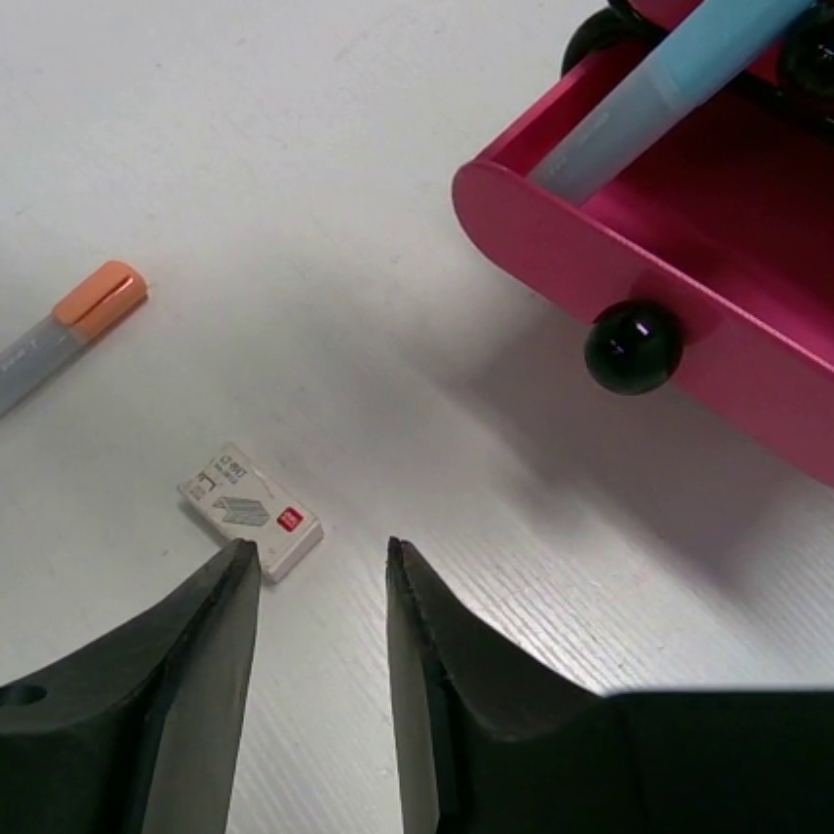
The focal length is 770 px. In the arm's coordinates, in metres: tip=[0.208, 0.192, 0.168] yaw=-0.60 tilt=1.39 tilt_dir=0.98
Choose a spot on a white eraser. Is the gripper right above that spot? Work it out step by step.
White eraser: pixel (228, 492)
Going straight down, the gripper lands at: (363, 714)
Gap right in the picture ≈ -0.054 m
Gap up in the picture ≈ 0.086 m
Picture right, in the arm's axes = (cos(yaw), sin(yaw)) = (cos(-0.60), sin(-0.60)) = (0.825, -0.565)
Picture up, in the arm's axes = (-sin(yaw), cos(yaw)) = (0.565, 0.825)
Move = gap right × picture right + gap up × picture up = -0.054 × (0.825, -0.565) + 0.086 × (0.565, 0.825) = (0.004, 0.101) m
New position = tip + move = (0.208, 0.192) + (0.004, 0.101) = (0.212, 0.293) m
Distance to move = √(0.004² + 0.101²) = 0.101 m
Lined up (within 0.02 m)? 0.101 ≥ 0.02, so no
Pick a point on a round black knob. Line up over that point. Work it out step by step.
Round black knob: pixel (636, 336)
Going straight down, the gripper lands at: (363, 714)
Gap right in the picture ≈ 0.090 m
Gap up in the picture ≈ 0.095 m
Picture right, in the arm's axes = (cos(yaw), sin(yaw)) = (cos(-0.60), sin(-0.60)) = (0.825, -0.565)
Picture up, in the arm's axes = (-sin(yaw), cos(yaw)) = (0.565, 0.825)
Move = gap right × picture right + gap up × picture up = 0.090 × (0.825, -0.565) + 0.095 × (0.565, 0.825) = (0.128, 0.028) m
New position = tip + move = (0.208, 0.192) + (0.128, 0.028) = (0.336, 0.220) m
Distance to move = √(0.128² + 0.028²) = 0.131 m
Lined up to begin with (within 0.02 m)? 0.131 ≥ 0.02, so no
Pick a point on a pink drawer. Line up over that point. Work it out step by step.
Pink drawer: pixel (813, 275)
Going straight down, the gripper lands at: (363, 714)
Gap right in the picture ≈ 0.163 m
Gap up in the picture ≈ 0.132 m
Picture right, in the arm's axes = (cos(yaw), sin(yaw)) = (cos(-0.60), sin(-0.60)) = (0.825, -0.565)
Picture up, in the arm's axes = (-sin(yaw), cos(yaw)) = (0.565, 0.825)
Move = gap right × picture right + gap up × picture up = 0.163 × (0.825, -0.565) + 0.132 × (0.565, 0.825) = (0.209, 0.017) m
New position = tip + move = (0.208, 0.192) + (0.209, 0.017) = (0.417, 0.209) m
Distance to move = √(0.209² + 0.017²) = 0.210 m
Lined up to begin with (within 0.02 m)? 0.210 ≥ 0.02, so no
